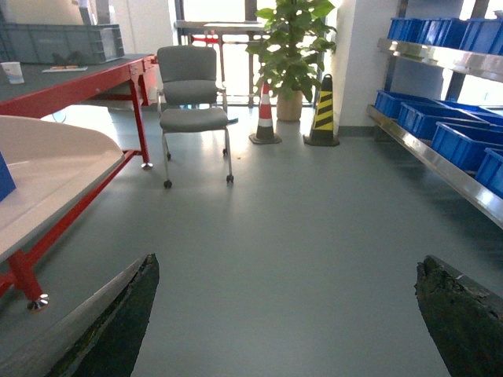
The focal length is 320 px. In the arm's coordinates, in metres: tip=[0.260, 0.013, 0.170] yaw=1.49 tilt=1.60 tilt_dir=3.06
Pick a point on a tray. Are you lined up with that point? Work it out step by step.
Tray: pixel (48, 170)
Going straight down, the gripper lands at: (276, 372)
Error right in the image ≈ -0.221 m
Error up in the image ≈ 0.208 m
Image right, in the arm's axes = (cos(yaw), sin(yaw)) = (cos(1.49), sin(1.49)) = (0.081, 0.997)
Image up, in the arm's axes = (-sin(yaw), cos(yaw)) = (-0.997, 0.081)
Move = error right * image right + error up * image up = -0.221 * (0.081, 0.997) + 0.208 * (-0.997, 0.081) = (-0.225, -0.203) m
Goal = tip + move = (0.260, 0.013) + (-0.225, -0.203) = (0.035, -0.190) m
Distance to move = sqrt((-0.225)^2 + (-0.203)^2) = 0.303 m
Lined up (within 0.02 m)? 0.303 >= 0.02, so no
